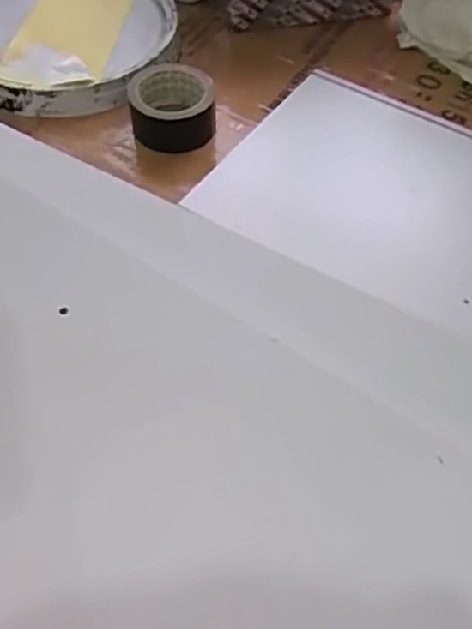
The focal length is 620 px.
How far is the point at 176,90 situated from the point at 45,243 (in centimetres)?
41.6

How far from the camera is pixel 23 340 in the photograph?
337 millimetres

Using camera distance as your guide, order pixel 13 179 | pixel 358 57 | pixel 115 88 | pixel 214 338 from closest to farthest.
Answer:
pixel 214 338, pixel 13 179, pixel 115 88, pixel 358 57

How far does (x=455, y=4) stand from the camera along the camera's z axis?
0.76 meters

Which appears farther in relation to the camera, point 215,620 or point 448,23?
point 448,23

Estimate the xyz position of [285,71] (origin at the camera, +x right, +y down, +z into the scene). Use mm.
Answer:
(65, -318, 808)

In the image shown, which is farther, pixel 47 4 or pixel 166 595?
pixel 47 4

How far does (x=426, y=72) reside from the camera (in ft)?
2.60

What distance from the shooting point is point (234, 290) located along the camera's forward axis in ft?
1.16

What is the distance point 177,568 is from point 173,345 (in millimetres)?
113

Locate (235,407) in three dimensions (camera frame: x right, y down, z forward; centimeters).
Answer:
(0.0, 4.7, 31.3)

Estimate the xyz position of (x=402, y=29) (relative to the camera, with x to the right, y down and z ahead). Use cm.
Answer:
(21.8, -37.5, 80.9)

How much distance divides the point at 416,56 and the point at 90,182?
1.902ft

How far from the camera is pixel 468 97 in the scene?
76.2cm

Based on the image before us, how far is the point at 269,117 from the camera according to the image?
2.332 feet

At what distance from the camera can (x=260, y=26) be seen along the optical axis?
81.9cm

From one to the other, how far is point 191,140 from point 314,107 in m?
0.15

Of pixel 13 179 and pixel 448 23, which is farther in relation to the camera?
pixel 448 23

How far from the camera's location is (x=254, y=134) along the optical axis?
701 mm

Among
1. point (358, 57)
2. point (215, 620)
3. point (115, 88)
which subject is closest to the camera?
point (215, 620)

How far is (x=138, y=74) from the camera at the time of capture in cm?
70.5

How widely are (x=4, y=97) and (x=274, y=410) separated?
0.57m
